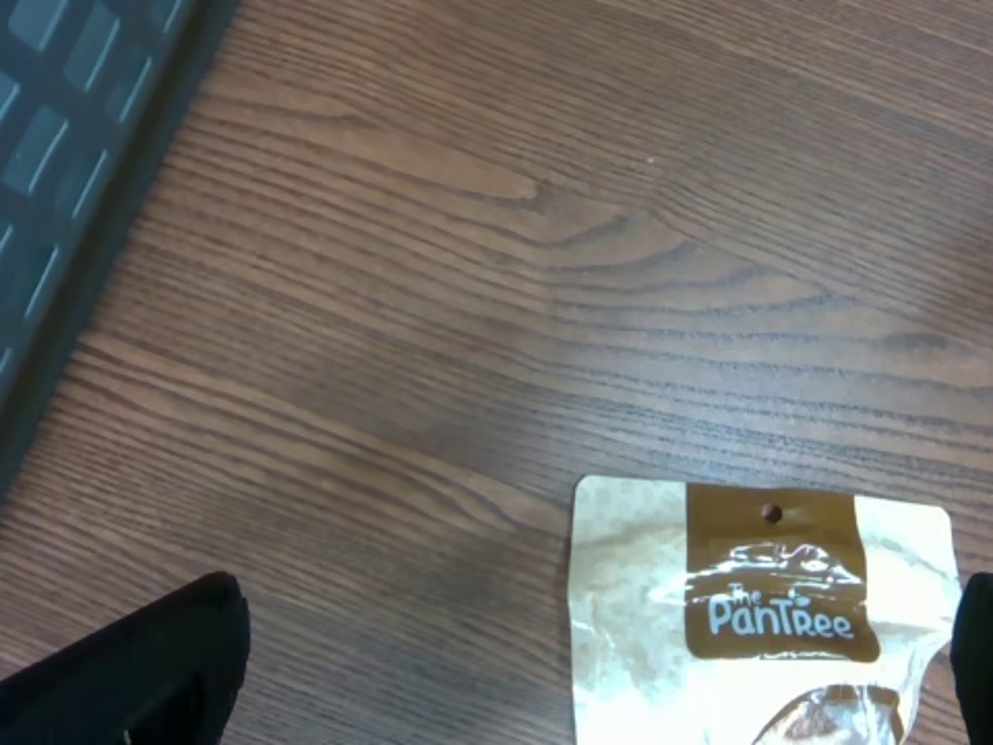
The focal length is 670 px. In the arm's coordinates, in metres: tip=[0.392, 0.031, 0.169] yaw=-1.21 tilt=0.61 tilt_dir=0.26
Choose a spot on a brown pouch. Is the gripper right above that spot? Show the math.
Brown pouch: pixel (764, 599)
Where the gripper would land: (553, 522)
Gap right in the picture ≈ 0.077 m
Gap up in the picture ≈ -0.026 m
Picture right, in the arm's axes = (cos(yaw), sin(yaw)) = (cos(-1.21), sin(-1.21)) = (0.353, -0.936)
Picture up, in the arm's axes = (-sin(yaw), cos(yaw)) = (0.936, 0.353)
Move = gap right × picture right + gap up × picture up = 0.077 × (0.353, -0.936) + (-0.026) × (0.936, 0.353) = (0.003, -0.081) m
Target = tip + move = (0.392, 0.031) + (0.003, -0.081) = (0.395, -0.050) m
Distance to move = √(0.003² + (-0.081)²) = 0.081 m
Lined up (within 0.02 m)? 0.081 ≥ 0.02, so no
